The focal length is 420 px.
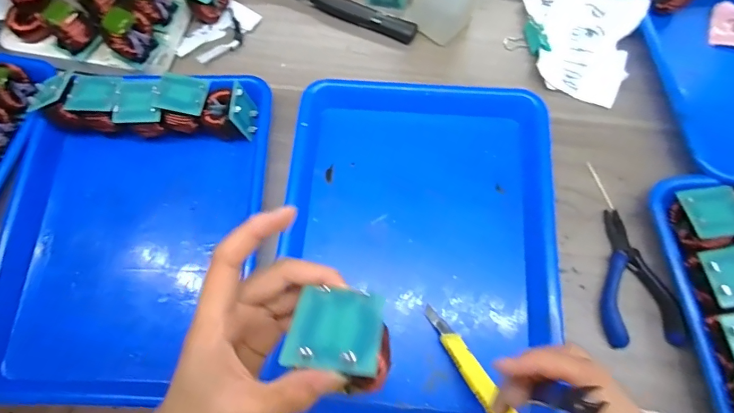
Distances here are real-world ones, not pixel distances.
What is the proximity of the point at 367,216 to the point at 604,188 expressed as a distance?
241mm

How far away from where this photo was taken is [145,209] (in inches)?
17.44

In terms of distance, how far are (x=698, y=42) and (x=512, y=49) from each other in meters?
0.205

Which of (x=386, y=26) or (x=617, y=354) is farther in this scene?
(x=386, y=26)

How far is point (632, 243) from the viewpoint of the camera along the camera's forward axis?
409 millimetres

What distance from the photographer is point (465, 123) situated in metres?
0.445

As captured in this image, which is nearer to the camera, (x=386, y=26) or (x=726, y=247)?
(x=726, y=247)

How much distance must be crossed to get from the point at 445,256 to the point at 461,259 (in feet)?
0.050

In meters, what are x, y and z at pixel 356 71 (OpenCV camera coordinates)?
(-0.015, -0.160, 0.508)

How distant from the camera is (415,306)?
38.5cm

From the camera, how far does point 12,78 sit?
0.436 metres

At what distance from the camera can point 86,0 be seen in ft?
1.442

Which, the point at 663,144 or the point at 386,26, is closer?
the point at 663,144

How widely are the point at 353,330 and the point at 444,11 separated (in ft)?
1.293

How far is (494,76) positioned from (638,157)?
0.173m

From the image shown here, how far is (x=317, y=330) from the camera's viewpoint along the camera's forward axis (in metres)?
0.198

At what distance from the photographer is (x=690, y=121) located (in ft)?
1.471

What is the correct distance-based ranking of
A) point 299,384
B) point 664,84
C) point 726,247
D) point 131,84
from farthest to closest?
1. point 664,84
2. point 131,84
3. point 726,247
4. point 299,384

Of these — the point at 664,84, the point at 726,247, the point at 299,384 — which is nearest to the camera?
the point at 299,384

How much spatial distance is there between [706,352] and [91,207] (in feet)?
1.911

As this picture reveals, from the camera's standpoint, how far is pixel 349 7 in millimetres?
512

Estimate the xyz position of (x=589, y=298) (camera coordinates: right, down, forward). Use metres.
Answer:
(0.203, 0.086, 0.396)

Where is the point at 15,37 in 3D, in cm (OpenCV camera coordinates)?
(-41.3, -19.7, 47.4)
